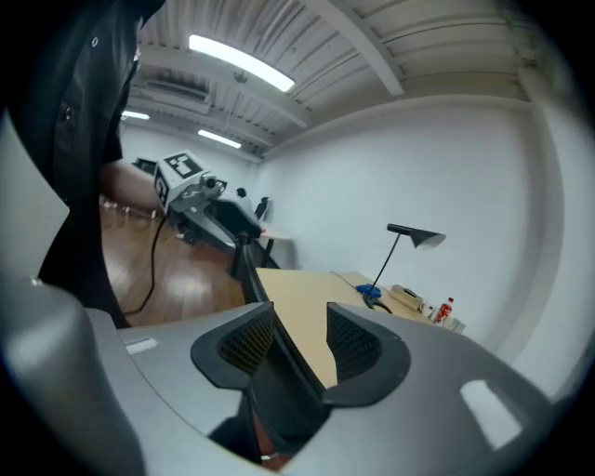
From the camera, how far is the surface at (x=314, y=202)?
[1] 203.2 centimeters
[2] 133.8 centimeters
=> [1] 203.2 centimeters
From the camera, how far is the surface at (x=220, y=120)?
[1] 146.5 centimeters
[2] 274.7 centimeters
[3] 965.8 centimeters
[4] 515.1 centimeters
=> [2] 274.7 centimeters
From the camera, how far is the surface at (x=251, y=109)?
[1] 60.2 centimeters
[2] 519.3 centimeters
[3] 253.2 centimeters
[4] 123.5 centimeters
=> [3] 253.2 centimeters
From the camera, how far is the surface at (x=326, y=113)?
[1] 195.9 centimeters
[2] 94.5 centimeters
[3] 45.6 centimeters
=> [1] 195.9 centimeters
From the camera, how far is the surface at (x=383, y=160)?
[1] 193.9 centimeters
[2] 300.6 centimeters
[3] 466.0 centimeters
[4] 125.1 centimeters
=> [4] 125.1 centimeters
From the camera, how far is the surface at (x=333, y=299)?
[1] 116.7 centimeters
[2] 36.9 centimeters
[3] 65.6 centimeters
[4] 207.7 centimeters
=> [3] 65.6 centimeters
